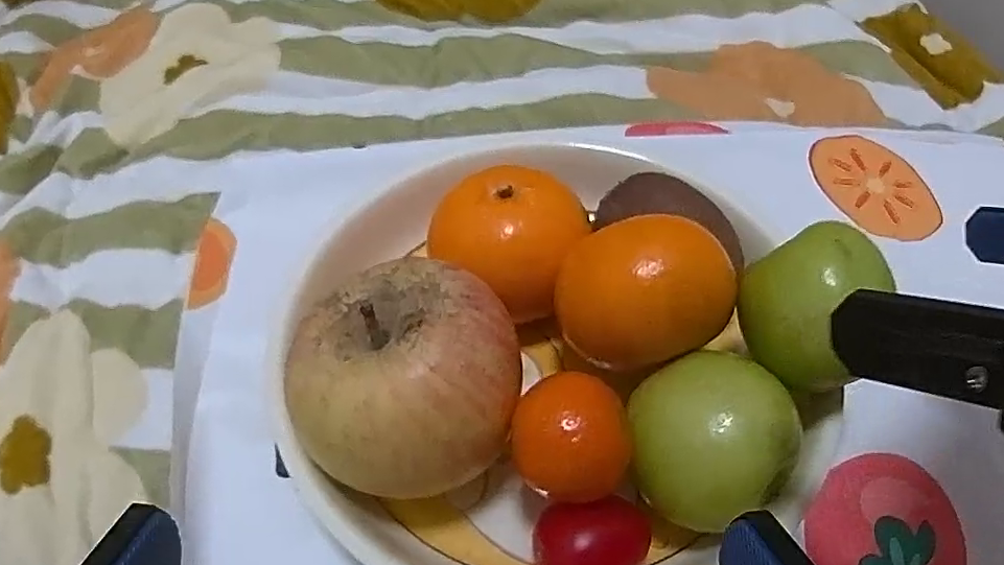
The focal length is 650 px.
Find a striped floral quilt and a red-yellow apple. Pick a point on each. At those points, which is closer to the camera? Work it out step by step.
Striped floral quilt: pixel (353, 33), depth ≈ 73.6 cm
Red-yellow apple: pixel (399, 379), depth ≈ 16.5 cm
Depths: 16.5 < 73.6
Closer: red-yellow apple
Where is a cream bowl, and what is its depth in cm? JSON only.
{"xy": [353, 525], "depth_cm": 17.6}
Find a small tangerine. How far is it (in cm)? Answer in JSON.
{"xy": [569, 436], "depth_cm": 16.6}
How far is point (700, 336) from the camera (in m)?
0.185
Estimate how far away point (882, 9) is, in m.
0.740
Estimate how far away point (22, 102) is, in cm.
73.7
